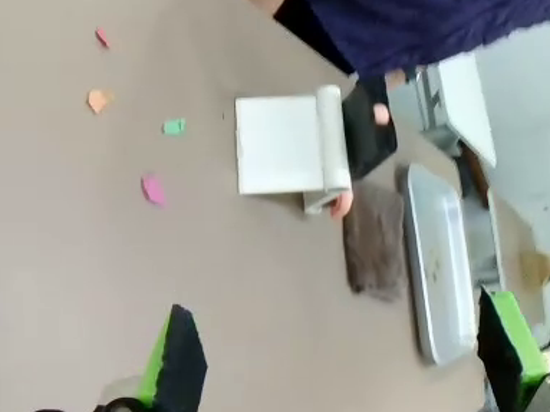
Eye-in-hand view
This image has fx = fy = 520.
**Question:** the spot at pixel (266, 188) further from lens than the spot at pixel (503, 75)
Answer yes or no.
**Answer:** no

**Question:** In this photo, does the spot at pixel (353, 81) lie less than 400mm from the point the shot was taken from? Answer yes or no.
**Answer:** no

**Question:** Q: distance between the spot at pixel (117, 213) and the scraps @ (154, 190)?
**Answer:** roughly 46mm

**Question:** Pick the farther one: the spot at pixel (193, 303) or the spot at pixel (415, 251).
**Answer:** the spot at pixel (415, 251)

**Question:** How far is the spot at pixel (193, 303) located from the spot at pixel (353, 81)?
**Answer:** roughly 522mm

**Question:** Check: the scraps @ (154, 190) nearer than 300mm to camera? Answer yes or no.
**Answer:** no

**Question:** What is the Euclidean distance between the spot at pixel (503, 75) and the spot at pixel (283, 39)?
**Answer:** roughly 3016mm

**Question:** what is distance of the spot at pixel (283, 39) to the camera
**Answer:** roughly 646mm

